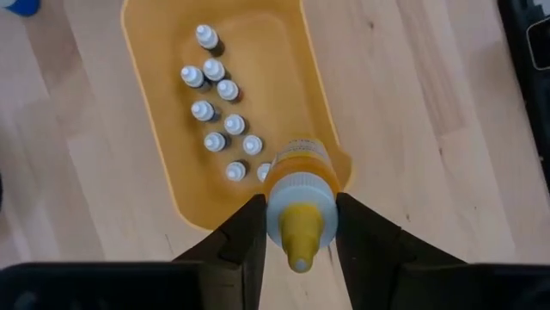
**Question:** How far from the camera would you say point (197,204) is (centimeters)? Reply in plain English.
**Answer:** Looking through the camera, point (197,204) is about 23.7 cm away.

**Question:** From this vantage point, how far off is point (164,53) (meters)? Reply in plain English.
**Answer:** Measured from the camera, point (164,53) is 0.257 m away.

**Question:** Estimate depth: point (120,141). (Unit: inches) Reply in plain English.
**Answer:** From the viewpoint of this photo, point (120,141) is 12.0 in away.

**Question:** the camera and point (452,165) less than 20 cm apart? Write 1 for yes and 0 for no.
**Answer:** 0

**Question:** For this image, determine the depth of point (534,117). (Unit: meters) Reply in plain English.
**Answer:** The depth of point (534,117) is 0.287 m.

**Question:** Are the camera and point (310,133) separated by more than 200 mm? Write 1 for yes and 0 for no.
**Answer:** 1

